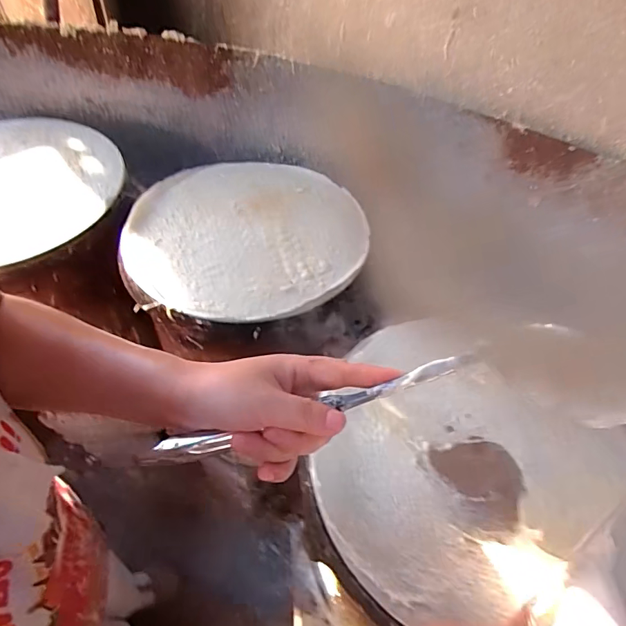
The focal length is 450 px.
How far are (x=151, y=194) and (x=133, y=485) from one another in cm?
94.1

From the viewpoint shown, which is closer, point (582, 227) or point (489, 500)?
point (489, 500)

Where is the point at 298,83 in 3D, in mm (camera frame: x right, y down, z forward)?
(-26, -405, 787)

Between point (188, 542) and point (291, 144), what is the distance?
42.62 inches

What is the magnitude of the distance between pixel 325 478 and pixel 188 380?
0.779ft

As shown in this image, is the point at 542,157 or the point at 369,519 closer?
the point at 369,519

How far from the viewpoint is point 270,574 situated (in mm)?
1180

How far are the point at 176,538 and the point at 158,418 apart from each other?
1114mm

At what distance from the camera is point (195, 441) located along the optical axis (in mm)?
305

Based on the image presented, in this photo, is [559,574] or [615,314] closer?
[559,574]

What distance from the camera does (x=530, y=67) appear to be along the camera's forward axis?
2.257 ft

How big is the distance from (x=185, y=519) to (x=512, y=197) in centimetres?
117.1

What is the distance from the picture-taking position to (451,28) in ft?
2.38

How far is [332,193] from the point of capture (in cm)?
75.8

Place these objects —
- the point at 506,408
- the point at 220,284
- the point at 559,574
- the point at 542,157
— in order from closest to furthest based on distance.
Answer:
1. the point at 559,574
2. the point at 506,408
3. the point at 220,284
4. the point at 542,157

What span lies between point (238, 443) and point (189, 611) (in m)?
1.12

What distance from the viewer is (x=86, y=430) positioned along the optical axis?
109.2 centimetres

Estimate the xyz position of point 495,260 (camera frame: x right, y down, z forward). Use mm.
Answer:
(348, -101, 851)

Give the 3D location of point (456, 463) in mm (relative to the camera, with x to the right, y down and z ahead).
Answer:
(156, 163, 485)

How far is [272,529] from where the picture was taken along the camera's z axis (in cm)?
123.4

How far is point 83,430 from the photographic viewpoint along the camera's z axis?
1.09 metres

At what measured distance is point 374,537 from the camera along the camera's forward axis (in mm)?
443

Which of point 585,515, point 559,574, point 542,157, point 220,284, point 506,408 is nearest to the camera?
point 559,574
